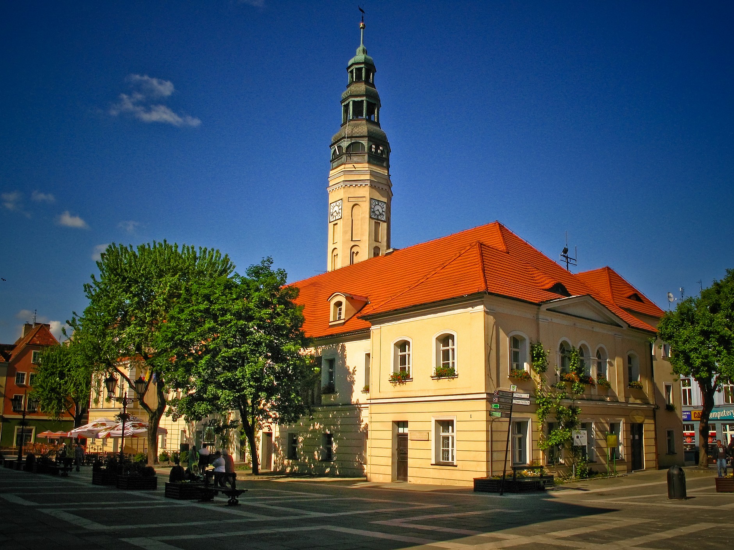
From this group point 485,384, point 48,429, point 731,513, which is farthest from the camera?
point 48,429

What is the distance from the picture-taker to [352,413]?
32518 mm

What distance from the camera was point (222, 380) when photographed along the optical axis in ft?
93.3

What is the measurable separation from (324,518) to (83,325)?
87.3 feet

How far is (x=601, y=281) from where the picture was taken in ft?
127

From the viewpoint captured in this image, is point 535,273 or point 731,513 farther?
point 535,273

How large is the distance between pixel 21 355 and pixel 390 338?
55143 mm

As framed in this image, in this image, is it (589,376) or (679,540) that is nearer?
(679,540)

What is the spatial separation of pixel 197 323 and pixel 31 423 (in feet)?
157

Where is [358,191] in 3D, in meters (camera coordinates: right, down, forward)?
(-0.72, -7.02, 55.46)

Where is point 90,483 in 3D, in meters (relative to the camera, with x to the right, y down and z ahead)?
(-10.15, 7.67, 24.28)

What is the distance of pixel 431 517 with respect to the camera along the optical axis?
1509cm

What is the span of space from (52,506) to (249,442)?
59.8ft

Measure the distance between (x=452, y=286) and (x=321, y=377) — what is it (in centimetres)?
1136

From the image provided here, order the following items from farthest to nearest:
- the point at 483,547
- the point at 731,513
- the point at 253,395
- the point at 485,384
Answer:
the point at 253,395 → the point at 485,384 → the point at 731,513 → the point at 483,547

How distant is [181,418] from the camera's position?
4709cm

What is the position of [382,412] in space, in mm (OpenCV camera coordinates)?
(676, 6067, 28961)

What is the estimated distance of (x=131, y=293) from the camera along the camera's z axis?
121 feet

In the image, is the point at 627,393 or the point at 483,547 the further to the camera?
the point at 627,393

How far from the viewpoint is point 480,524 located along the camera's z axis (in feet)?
45.7

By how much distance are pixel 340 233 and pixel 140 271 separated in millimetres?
21630

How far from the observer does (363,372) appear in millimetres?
32415

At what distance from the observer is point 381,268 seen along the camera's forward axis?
38491 millimetres
